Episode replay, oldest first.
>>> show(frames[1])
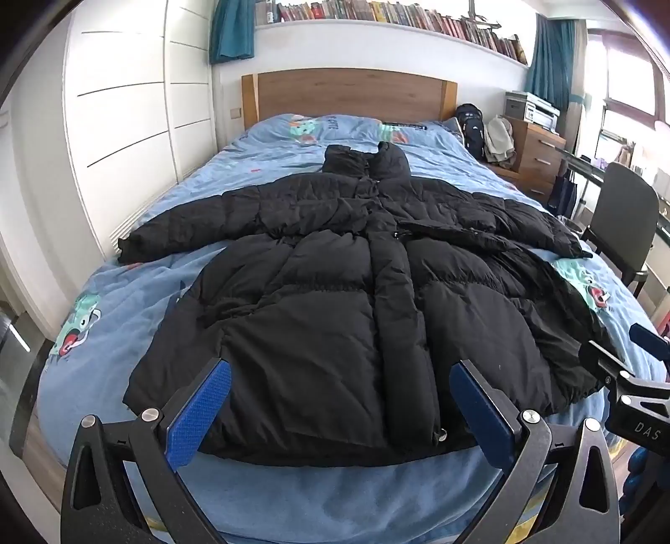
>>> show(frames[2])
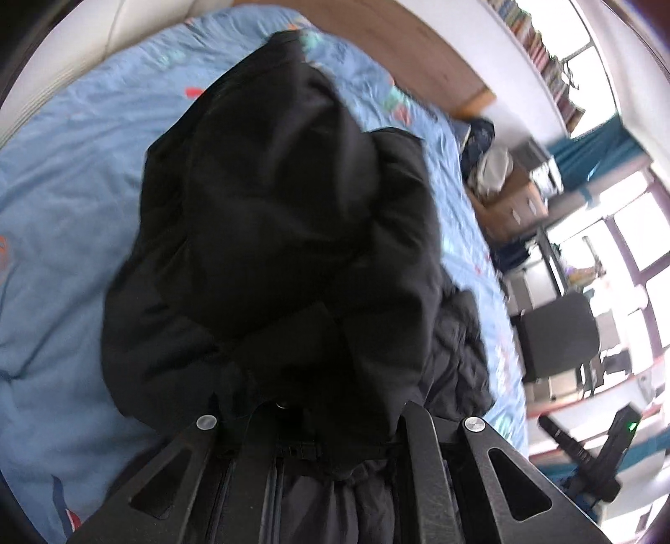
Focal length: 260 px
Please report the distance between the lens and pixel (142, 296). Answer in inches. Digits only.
6.5
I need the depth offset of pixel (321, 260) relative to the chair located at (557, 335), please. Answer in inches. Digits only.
-35.7
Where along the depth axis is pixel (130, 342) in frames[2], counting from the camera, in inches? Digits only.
5.8
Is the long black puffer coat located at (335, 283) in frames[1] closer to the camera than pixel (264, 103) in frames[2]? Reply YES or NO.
NO
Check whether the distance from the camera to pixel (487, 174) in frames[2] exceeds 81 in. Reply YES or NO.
NO
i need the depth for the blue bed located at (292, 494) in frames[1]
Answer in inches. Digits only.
6.8
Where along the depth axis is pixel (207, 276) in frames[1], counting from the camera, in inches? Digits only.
12.7
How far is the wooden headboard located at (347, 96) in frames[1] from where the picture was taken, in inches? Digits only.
56.0
